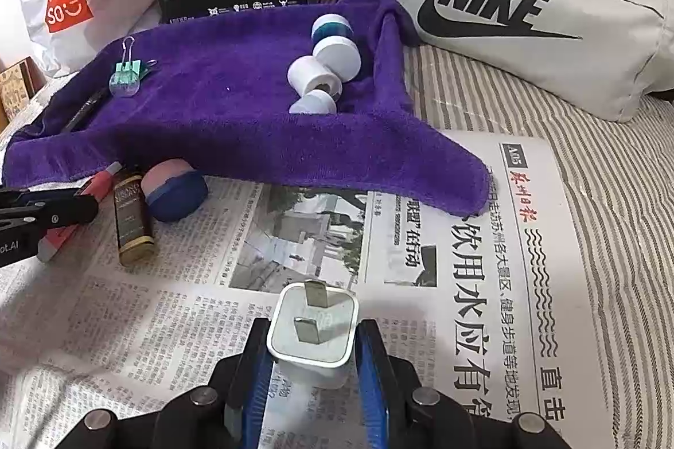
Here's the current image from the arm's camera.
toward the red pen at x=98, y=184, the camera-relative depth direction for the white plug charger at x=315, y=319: farther
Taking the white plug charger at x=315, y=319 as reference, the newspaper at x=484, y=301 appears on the right side in the photo.
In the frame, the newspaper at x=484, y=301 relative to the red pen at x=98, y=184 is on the right.
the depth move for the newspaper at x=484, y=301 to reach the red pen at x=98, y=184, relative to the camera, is farther
